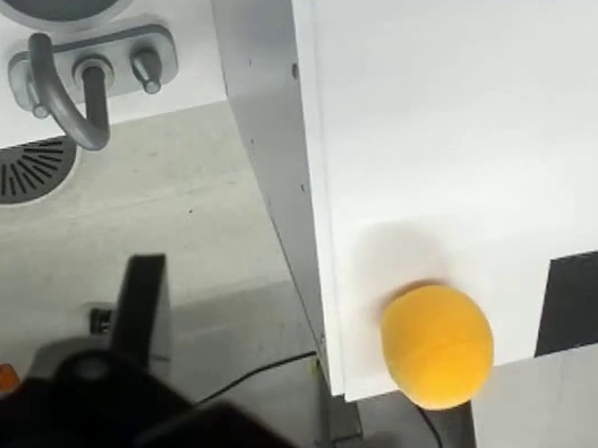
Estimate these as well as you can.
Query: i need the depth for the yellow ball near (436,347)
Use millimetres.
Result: About 457 mm.
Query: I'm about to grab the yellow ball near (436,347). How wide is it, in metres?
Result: About 0.063 m.
